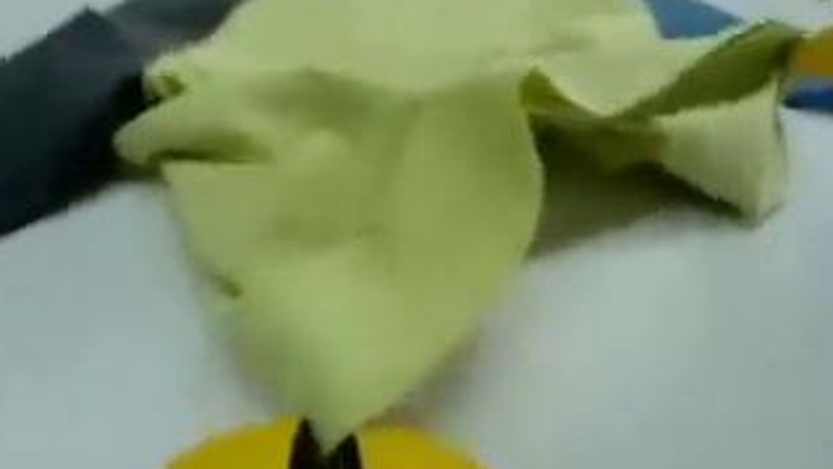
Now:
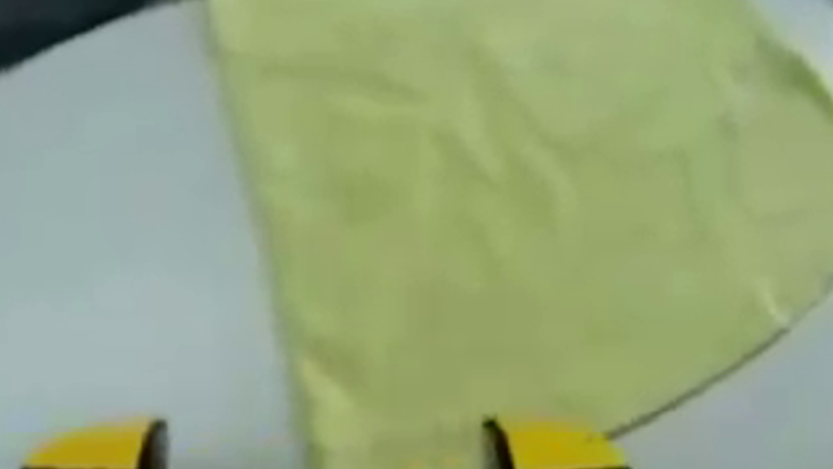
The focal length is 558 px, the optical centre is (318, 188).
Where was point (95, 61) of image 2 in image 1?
out of view
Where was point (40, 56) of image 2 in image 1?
out of view
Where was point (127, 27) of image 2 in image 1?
out of view
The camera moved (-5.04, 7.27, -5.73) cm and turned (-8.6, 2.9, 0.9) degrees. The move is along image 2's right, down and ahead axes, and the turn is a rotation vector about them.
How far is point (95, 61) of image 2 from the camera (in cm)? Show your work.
Match in image 1: out of view, so can't triangulate
Depth ≈ 21.7 cm
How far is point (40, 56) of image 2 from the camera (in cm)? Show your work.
Match in image 1: out of view, so can't triangulate
Depth ≈ 21.9 cm
